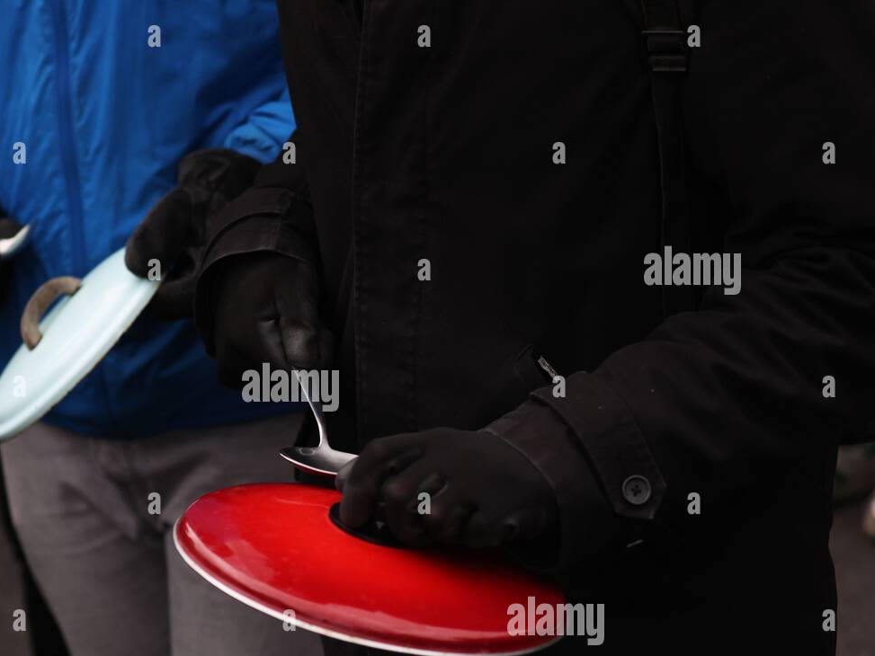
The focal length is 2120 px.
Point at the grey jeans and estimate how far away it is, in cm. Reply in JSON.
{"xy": [162, 609], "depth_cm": 184.9}
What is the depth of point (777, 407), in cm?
122.5
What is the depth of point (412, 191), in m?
1.32
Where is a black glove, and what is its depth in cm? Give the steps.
Pixel: (454, 489)
Edges: (337, 477), (555, 502)
Size in pixels = sqrt((555 - 337)^2 + (502 - 477)^2) = 219 px
Actual size ≈ 12.6 cm
Distance = focal length * actual size / size in pixels = 2120 * 12.6 / 219 = 122.0 cm
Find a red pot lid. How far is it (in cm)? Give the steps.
Pixel: (356, 575)
Edges: (177, 523), (556, 638)
Size in pixels = sqrt((556 - 177)^2 + (638 - 523)^2) = 396 px
Actual size ≈ 23.1 cm
Distance = focal length * actual size / size in pixels = 2120 * 23.1 / 396 = 123.7 cm
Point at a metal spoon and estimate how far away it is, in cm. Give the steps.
Pixel: (322, 449)
Edges: (297, 367), (324, 474)
Size in pixels = sqrt((324 - 297)^2 + (474 - 367)^2) = 110 px
Actual size ≈ 7.2 cm
Distance = focal length * actual size / size in pixels = 2120 * 7.2 / 110 = 138.8 cm
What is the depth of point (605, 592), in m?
1.35
